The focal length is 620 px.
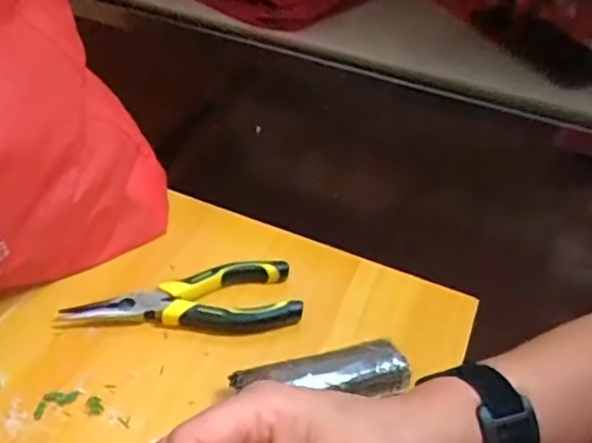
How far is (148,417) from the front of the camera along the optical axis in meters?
0.38

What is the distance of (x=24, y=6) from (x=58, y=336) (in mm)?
219

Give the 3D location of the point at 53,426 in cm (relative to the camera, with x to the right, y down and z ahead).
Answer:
(-14.4, 12.2, 36.9)

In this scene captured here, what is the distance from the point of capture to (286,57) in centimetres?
67.9

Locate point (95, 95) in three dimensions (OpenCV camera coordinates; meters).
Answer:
(-0.151, -0.095, 0.466)

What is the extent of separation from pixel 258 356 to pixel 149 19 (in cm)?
45.4

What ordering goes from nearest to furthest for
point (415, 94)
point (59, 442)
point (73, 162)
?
point (59, 442) → point (73, 162) → point (415, 94)

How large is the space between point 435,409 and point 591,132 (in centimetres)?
42.3

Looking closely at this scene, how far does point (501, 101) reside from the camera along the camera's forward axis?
2.012 ft

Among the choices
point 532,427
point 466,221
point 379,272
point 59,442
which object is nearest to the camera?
point 532,427

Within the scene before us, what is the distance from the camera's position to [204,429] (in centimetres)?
23.6

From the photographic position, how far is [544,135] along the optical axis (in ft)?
2.10

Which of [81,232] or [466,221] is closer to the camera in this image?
[81,232]

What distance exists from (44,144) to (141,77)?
442 millimetres

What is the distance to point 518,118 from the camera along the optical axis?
62.8 centimetres

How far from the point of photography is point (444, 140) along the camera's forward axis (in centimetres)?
71.7

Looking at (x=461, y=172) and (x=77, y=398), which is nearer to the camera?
(x=77, y=398)

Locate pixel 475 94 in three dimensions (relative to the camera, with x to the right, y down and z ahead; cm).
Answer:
(18.4, -13.0, 63.7)

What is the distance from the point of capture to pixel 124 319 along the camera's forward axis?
1.388 feet

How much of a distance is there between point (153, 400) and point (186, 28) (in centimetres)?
45.8

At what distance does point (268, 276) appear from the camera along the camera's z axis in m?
0.47

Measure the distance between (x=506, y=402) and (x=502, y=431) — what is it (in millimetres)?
14

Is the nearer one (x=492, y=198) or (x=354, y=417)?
(x=354, y=417)
